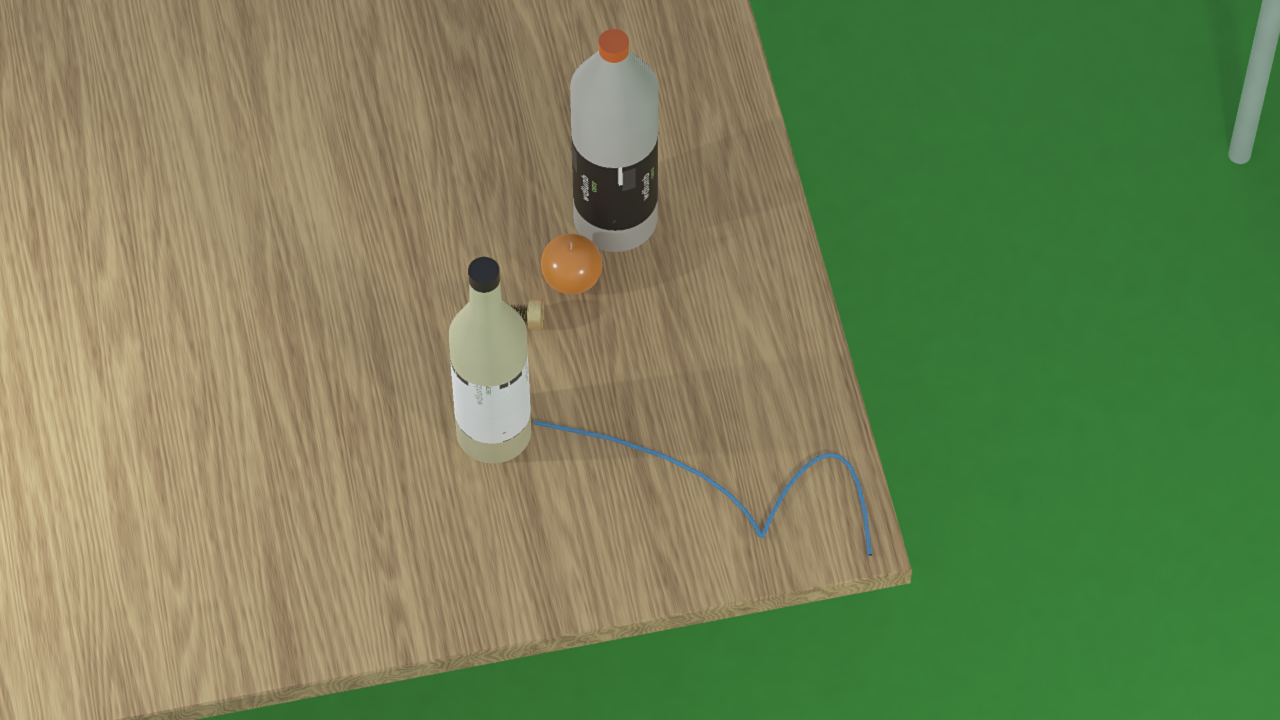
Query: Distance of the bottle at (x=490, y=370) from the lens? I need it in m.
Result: about 3.82 m
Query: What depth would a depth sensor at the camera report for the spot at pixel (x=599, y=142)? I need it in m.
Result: about 3.94 m
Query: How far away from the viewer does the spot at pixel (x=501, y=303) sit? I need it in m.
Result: about 3.78 m
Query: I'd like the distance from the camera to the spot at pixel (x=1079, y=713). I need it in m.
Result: about 4.54 m
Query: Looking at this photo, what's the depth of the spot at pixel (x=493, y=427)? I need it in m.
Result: about 3.92 m
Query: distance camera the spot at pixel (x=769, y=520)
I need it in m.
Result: about 3.94 m
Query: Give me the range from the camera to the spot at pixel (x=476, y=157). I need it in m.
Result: about 4.17 m
